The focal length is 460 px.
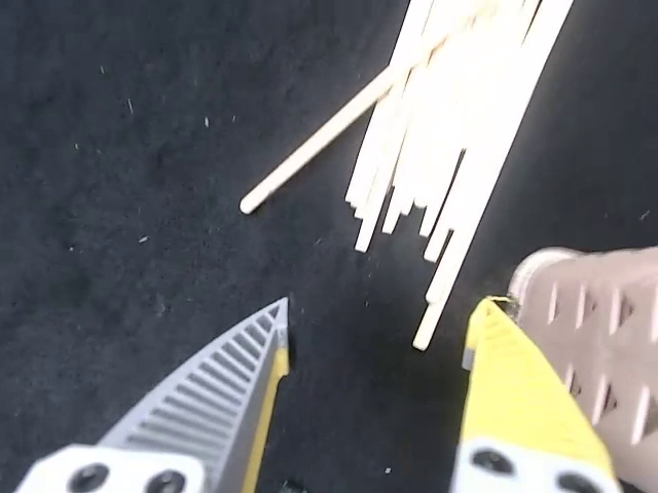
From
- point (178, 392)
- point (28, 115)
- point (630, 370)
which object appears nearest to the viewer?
point (178, 392)

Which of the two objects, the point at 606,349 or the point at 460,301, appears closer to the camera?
the point at 606,349

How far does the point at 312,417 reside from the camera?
181mm

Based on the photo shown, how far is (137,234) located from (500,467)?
152 millimetres

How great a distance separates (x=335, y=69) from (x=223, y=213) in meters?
0.076

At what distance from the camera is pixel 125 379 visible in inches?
6.95

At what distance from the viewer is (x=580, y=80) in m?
0.204

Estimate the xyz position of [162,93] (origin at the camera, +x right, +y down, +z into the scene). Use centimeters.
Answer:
(-6.6, -6.1, 18.8)

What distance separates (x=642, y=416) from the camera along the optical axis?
0.386ft

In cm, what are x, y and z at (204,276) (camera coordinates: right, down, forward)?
(-4.9, 1.2, 18.2)

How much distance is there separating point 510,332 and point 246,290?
0.100 metres

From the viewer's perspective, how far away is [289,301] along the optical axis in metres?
0.184

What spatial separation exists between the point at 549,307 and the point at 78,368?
0.578 ft

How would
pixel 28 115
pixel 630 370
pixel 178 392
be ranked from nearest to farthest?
1. pixel 178 392
2. pixel 630 370
3. pixel 28 115

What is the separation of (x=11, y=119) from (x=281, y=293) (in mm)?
125

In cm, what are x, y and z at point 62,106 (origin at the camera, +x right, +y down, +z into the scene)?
(-10.5, -5.5, 18.3)

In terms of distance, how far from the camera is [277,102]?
19.2cm

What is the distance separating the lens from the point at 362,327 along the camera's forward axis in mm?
186

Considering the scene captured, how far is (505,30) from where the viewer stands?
0.193 metres

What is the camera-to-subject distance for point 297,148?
19.0 cm

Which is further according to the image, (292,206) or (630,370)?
(292,206)

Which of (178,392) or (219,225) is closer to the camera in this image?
(178,392)

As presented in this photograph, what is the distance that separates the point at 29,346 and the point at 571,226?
0.725 feet
